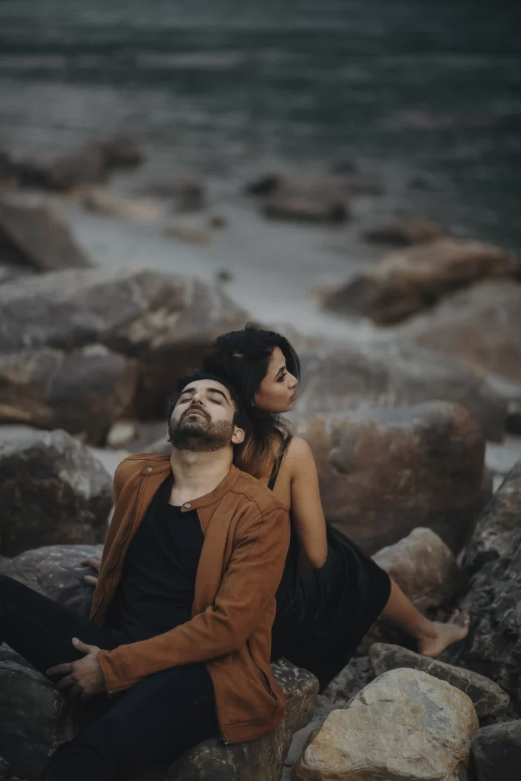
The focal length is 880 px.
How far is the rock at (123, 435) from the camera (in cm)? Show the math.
Edge pixels: (107, 434), (135, 434)
Physical span ≈ 18.7 cm
Span in the image = 135 − 107 = 28 px
Depth = focal length × physical span ÷ span in the image = 880 × 18.7 ÷ 28 = 587.7 cm
